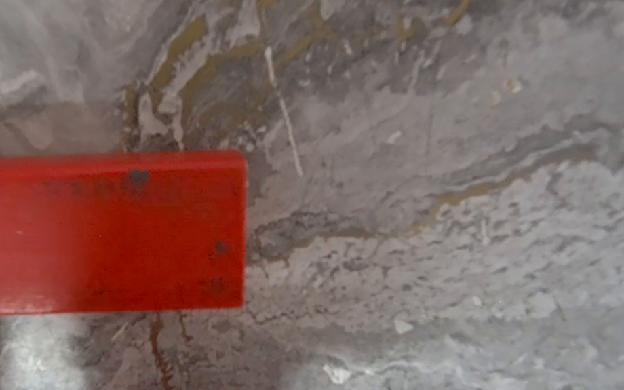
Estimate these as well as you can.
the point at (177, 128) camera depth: 9.6 centimeters
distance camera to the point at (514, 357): 13.3 centimeters
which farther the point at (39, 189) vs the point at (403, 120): the point at (403, 120)
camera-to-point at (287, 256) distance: 11.0 centimeters
